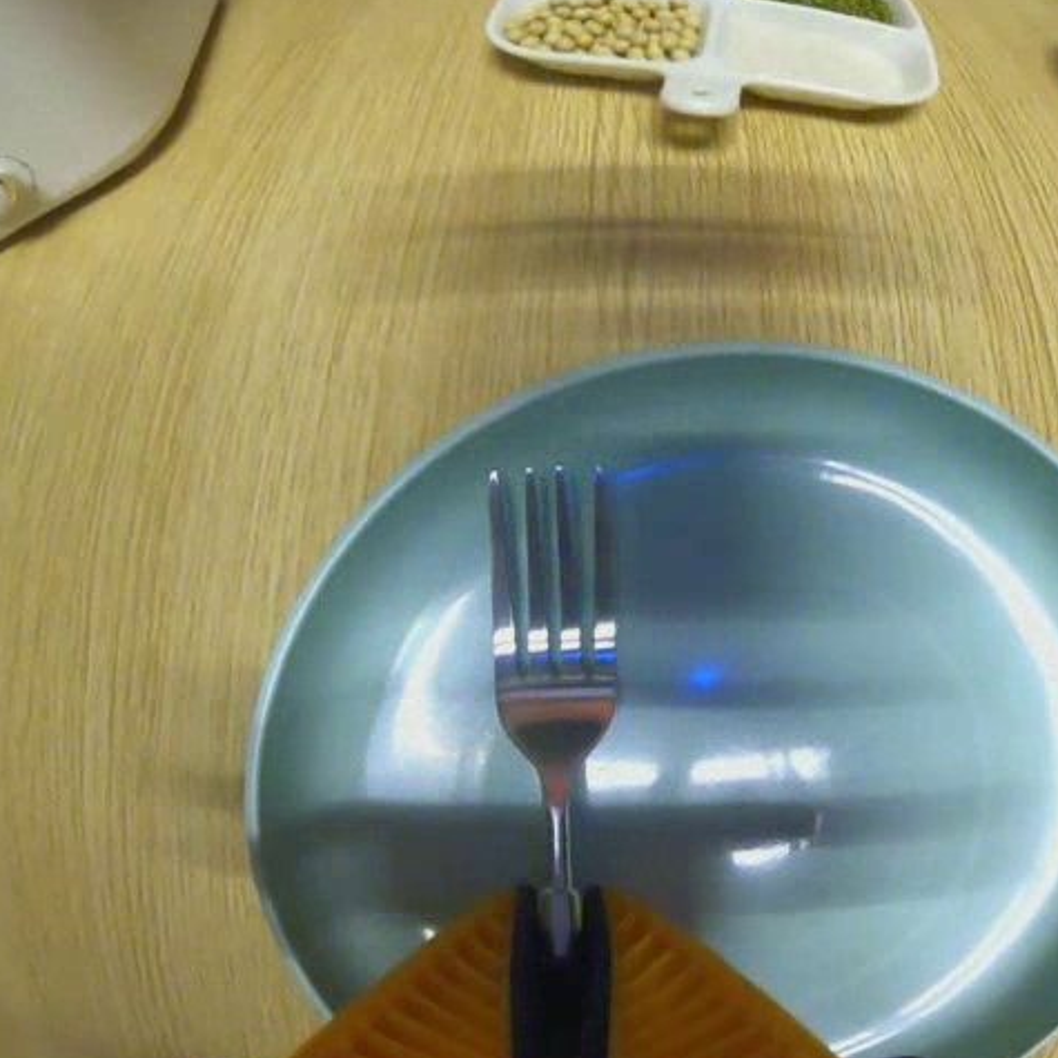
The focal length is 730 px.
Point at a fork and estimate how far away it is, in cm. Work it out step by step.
Position in the image: (560, 693)
Endpoints: (499, 716), (615, 711)
Size in pixels = √((615 - 499)² + (716 - 711)²) = 116 px
Actual size ≈ 2.3 cm
Depth = focal length · actual size / size in pixels = 730 · 2.3 / 116 = 14.5 cm
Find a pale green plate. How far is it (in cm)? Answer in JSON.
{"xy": [896, 760], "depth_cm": 15.1}
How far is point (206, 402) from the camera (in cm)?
18.2
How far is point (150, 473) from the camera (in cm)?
18.2
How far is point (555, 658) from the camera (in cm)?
14.7
